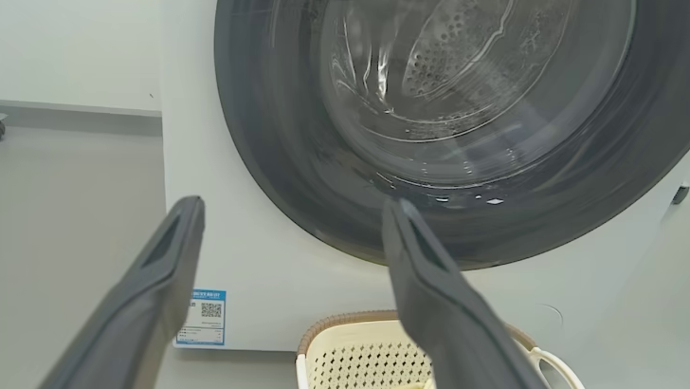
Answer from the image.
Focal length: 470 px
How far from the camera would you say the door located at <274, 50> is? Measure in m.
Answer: 0.394m
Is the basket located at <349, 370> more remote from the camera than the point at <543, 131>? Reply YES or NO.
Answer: YES
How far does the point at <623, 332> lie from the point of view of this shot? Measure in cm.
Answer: 85.0cm
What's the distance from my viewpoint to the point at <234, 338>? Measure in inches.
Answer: 24.7in
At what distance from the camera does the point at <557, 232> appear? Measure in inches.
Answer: 21.0in
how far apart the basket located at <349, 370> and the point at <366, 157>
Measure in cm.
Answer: 27.8cm
